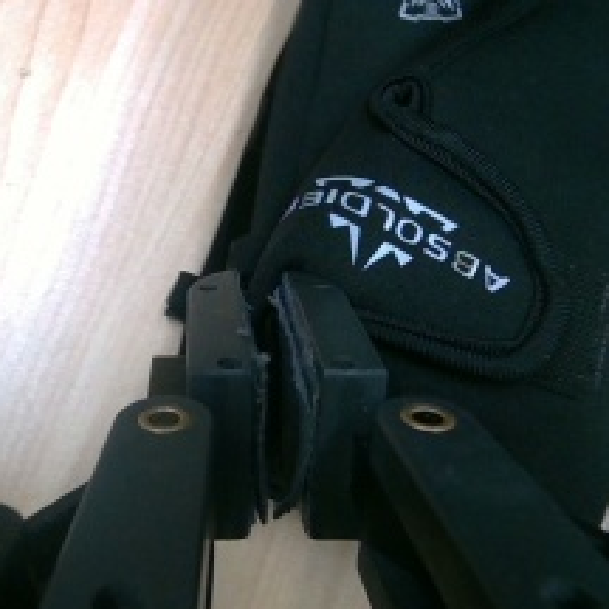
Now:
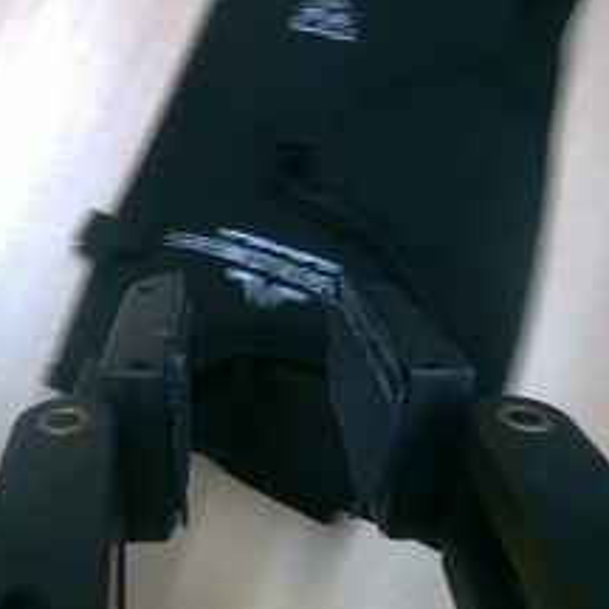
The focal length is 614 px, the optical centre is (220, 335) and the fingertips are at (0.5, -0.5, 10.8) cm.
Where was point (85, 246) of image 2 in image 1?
[172, 308]
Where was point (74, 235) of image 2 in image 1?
[156, 295]
